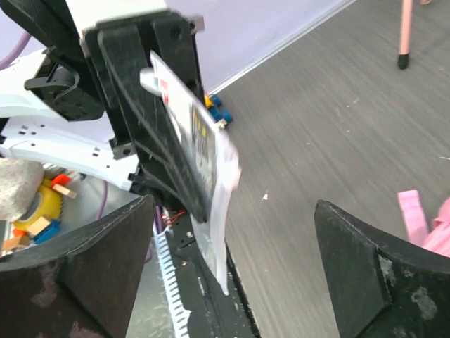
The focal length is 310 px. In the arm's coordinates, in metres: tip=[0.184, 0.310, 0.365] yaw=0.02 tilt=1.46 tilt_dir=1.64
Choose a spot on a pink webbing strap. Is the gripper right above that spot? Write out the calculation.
Pink webbing strap: at (413, 216)
Where the gripper would land: (232, 204)
Gap right in the image ~ 0.121 m
Gap up in the image ~ 0.112 m (measured parallel to the ground, though from here the point appears below the landing spot)
Image right, in the arm's axes = (cos(yaw), sin(yaw)) = (cos(0.02), sin(0.02)) = (1.000, 0.020)
Image up, in the arm's axes = (-sin(yaw), cos(yaw)) = (-0.020, 1.000)
Move = gap right * image right + gap up * image up = 0.121 * (1.000, 0.020) + 0.112 * (-0.020, 1.000) = (0.119, 0.114) m
New position = tip + move = (0.184, 0.310) + (0.119, 0.114) = (0.303, 0.424) m
Distance to move = sqrt(0.119**2 + 0.114**2) = 0.165 m
Lined up (within 0.02 m)? 0.165 >= 0.02, so no
